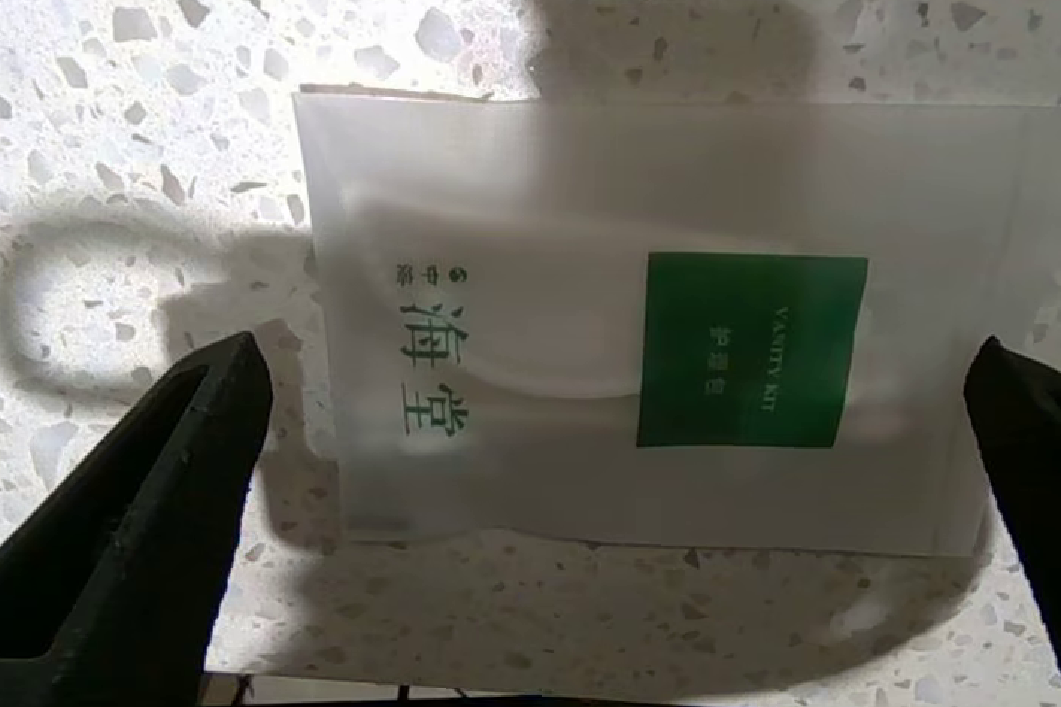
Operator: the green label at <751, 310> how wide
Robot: I'd estimate 2.9 cm.
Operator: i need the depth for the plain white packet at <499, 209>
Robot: It's 12.5 cm away.
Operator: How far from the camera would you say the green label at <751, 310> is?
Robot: 13.2 cm from the camera.
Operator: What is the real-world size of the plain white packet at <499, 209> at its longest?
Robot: Maybe 9.7 cm.
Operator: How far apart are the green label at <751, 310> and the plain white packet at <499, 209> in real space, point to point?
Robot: The distance is about 3.7 cm.
